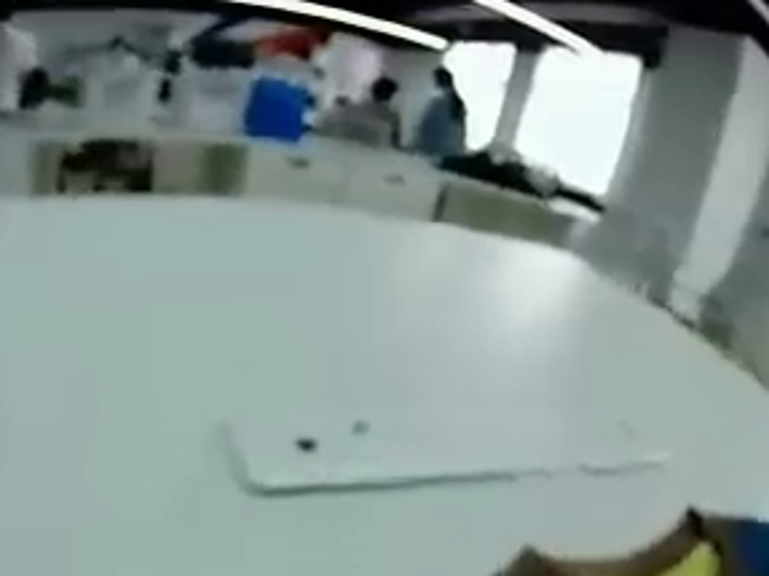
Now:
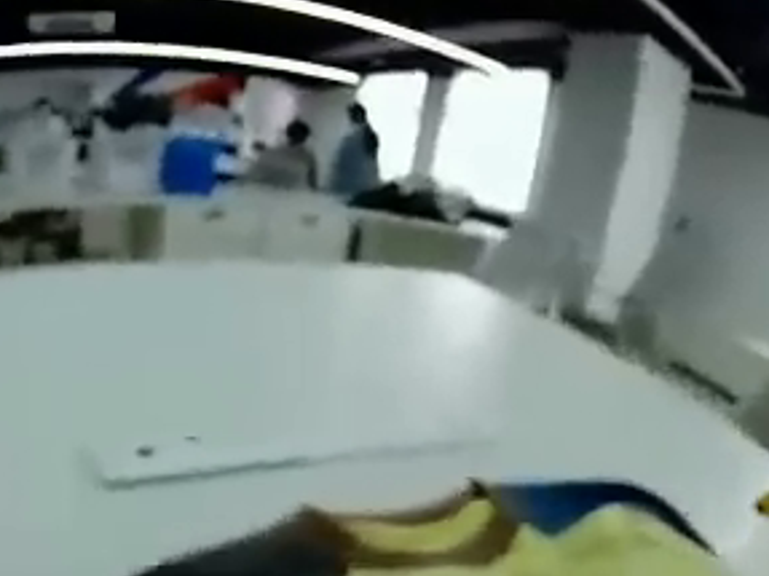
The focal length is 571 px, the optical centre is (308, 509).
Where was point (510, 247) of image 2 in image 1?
[600, 231]
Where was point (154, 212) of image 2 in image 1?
[235, 153]
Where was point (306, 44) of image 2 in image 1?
[396, 4]
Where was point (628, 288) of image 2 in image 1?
[710, 288]
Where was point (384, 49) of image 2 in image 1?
[474, 17]
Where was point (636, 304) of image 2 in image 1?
[716, 305]
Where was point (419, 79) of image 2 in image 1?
[506, 50]
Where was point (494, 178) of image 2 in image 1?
[578, 158]
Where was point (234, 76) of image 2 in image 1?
[317, 30]
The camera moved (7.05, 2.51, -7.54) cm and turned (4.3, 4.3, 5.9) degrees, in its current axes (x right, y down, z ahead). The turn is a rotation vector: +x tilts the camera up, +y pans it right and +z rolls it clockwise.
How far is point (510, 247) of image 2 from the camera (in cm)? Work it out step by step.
Same point in image 1: (600, 231)
Lens distortion: too large to triangulate
Depth ≈ 224.2 cm
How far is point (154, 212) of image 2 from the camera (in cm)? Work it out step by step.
Same point in image 1: (235, 153)
Lens distortion: too large to triangulate
Depth ≈ 194.8 cm
